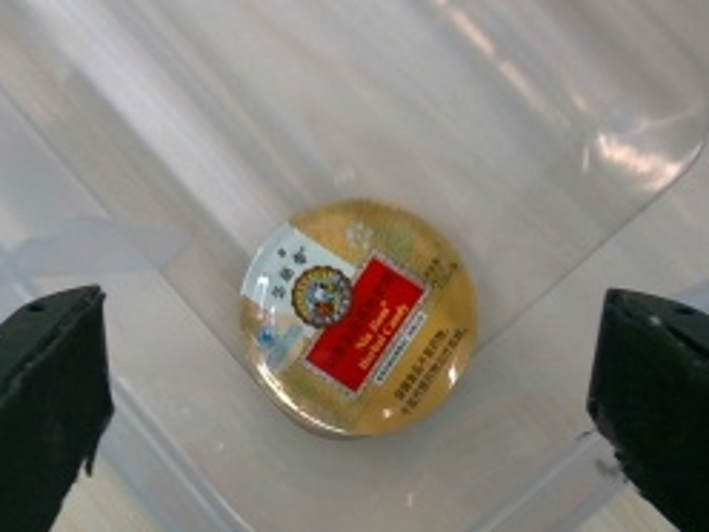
What distance is the small round gold tin at (358, 316) from the camera at?
About 18.0 centimetres.
I want to know how far the spot at (510, 416) is from the camera.
About 21.0 centimetres.
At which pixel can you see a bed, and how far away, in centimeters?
Not in the image.
